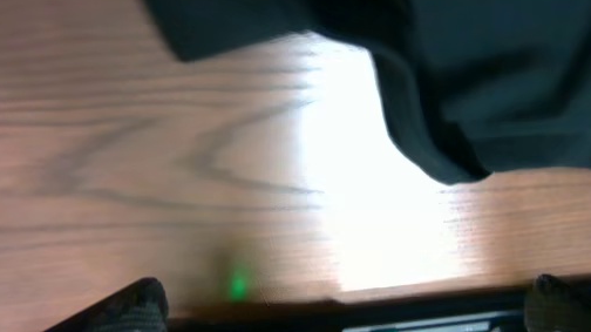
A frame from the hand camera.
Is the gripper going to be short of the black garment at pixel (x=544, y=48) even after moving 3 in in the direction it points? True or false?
true
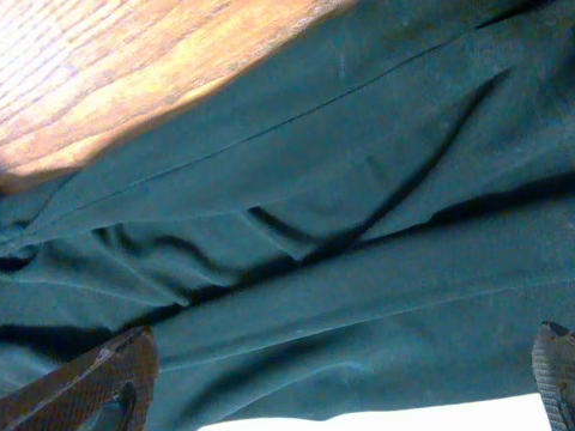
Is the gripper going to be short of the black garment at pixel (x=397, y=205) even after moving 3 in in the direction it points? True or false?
true
